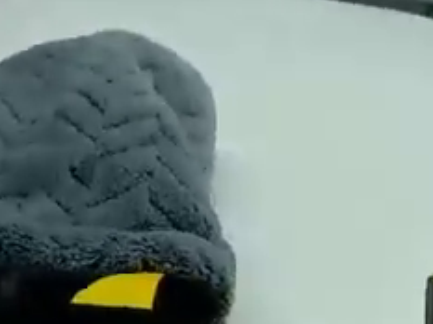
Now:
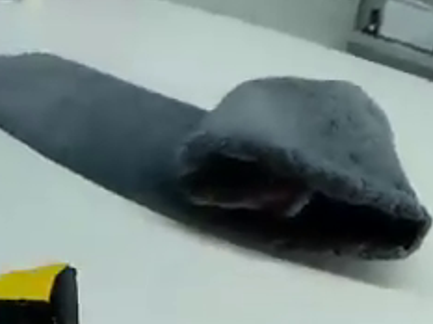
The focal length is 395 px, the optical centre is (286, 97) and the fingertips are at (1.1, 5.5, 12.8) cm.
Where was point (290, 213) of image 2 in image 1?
[3, 297]
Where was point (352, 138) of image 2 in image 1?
[86, 134]
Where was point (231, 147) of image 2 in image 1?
out of view
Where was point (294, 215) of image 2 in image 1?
[8, 299]
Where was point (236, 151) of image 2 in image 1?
out of view
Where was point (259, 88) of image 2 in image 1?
out of view
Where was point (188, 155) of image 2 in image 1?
out of view
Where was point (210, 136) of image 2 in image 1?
out of view
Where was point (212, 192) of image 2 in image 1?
out of view
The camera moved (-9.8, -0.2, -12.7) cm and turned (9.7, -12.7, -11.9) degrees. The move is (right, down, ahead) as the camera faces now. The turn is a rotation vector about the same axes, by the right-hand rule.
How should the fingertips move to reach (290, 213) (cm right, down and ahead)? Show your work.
In image 1: (3, 297)
Lens distortion: too large to triangulate
Depth ≈ 24.3 cm
Right of the camera ≈ 0.3 cm
Down from the camera ≈ 7.3 cm
From the fingertips = (right, down, depth) - fingertips = (0.3, 7.3, 24.3) - (1.1, 5.5, 12.8) = (-0.8, 1.8, 11.5) cm
Between the fingers? no
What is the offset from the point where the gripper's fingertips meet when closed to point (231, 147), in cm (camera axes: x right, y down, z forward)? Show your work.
In image 1: out of view, so can't triangulate
Depth ≈ 22.7 cm
Right of the camera = (x - centre x) * depth / focal length = (231 - 286) * 22.7 / 395 = -3.2 cm
Down from the camera = (y - centre y) * depth / focal length = (147 - 97) * 22.7 / 395 = 2.9 cm
From the fingertips = (right, down, depth) - fingertips = (-3.2, 2.9, 22.7) - (1.1, 5.5, 12.8) = (-4.3, -2.6, 9.9) cm
Between the fingers? no
